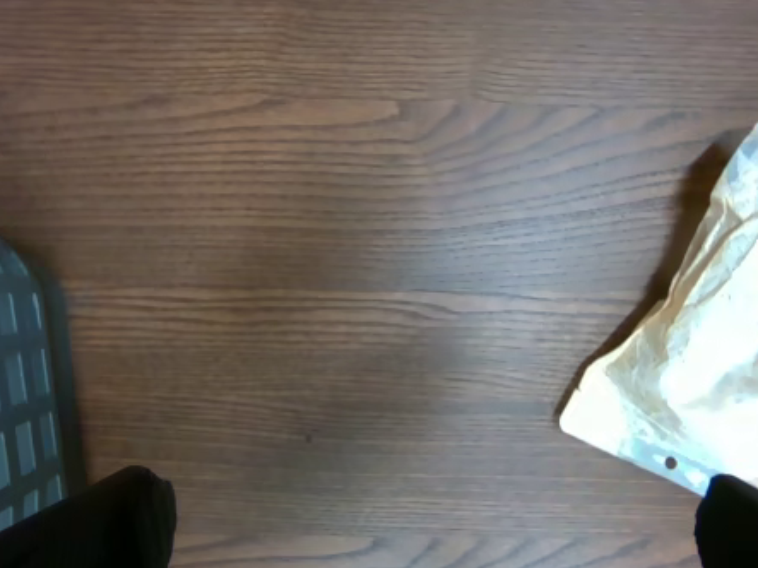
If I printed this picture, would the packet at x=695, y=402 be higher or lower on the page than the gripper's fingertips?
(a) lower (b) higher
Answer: b
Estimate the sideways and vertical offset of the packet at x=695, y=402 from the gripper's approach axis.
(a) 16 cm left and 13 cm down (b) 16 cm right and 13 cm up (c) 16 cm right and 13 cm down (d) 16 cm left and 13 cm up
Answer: c
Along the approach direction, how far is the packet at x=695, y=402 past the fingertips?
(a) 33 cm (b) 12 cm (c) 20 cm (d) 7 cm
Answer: c
